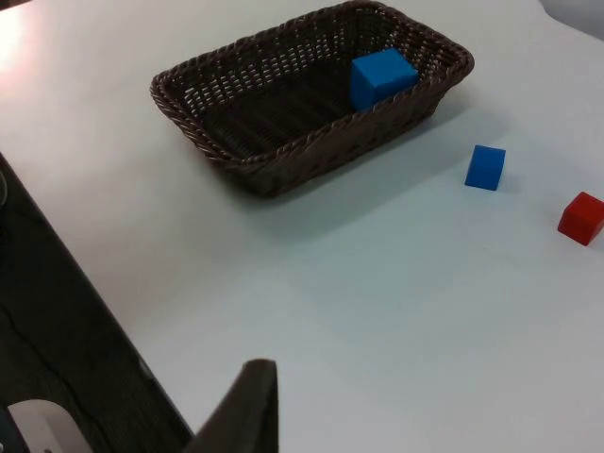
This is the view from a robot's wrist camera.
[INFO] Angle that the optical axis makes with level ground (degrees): 46
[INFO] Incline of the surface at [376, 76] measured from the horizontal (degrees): 2
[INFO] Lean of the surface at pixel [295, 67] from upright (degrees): 15
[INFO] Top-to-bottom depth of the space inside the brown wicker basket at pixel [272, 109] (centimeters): 6.2
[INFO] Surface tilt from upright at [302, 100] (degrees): 89
